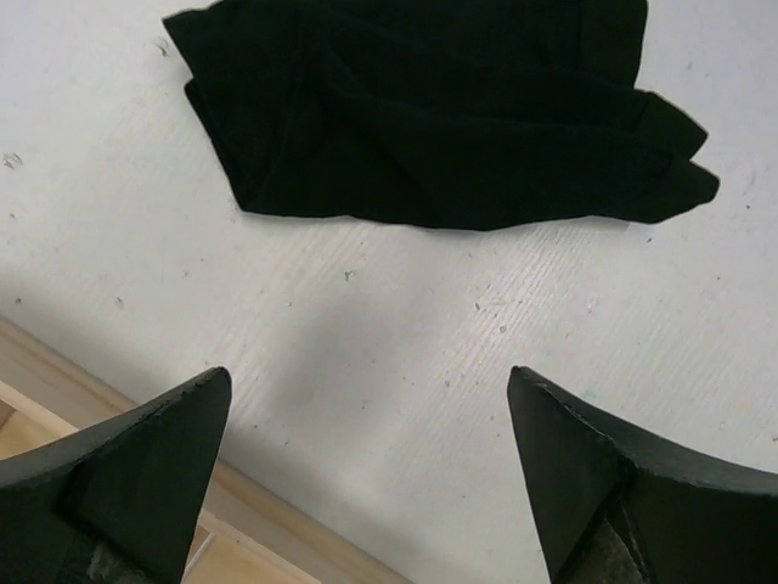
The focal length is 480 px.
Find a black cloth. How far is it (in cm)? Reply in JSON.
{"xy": [460, 114], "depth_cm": 23.7}
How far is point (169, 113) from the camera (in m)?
0.235
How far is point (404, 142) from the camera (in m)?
0.219
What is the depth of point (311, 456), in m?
0.241
